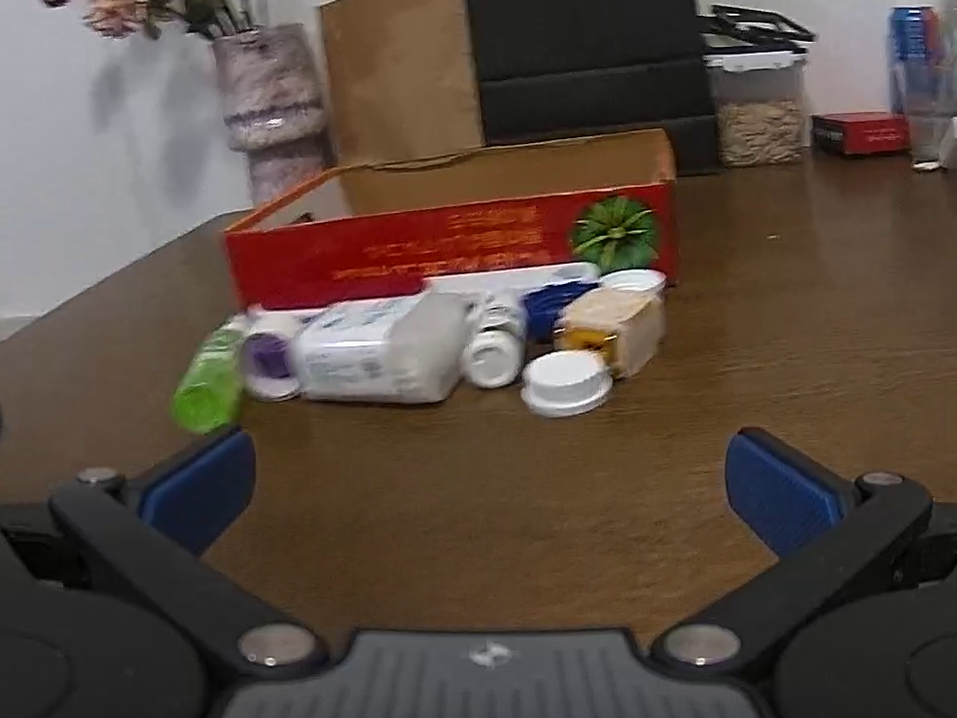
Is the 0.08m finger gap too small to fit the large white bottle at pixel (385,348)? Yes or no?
No.
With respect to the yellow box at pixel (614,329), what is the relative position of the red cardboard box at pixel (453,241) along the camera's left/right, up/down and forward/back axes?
Left: 0.086m, then up: 0.047m, then forward: 0.128m.
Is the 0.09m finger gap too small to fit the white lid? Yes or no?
No.
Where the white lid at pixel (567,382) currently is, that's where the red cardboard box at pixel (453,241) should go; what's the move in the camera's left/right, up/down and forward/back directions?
Right: 0.062m, then down: 0.071m, then back: 0.141m.
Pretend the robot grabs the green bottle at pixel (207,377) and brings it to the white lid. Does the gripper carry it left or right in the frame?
Right.
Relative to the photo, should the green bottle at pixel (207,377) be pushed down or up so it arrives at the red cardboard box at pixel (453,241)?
Up.
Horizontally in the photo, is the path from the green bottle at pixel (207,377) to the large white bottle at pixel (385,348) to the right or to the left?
Right.
